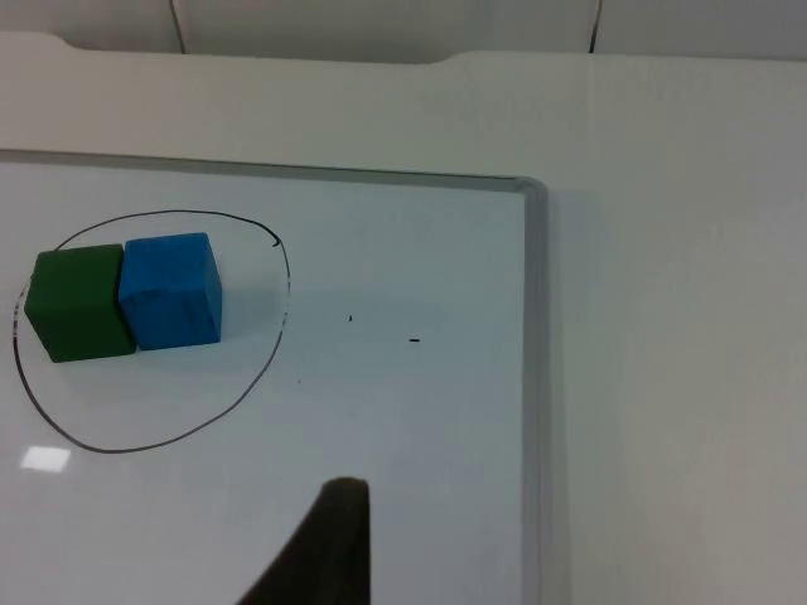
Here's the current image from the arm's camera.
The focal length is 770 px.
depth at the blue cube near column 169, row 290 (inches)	17.3
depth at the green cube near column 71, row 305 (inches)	17.1
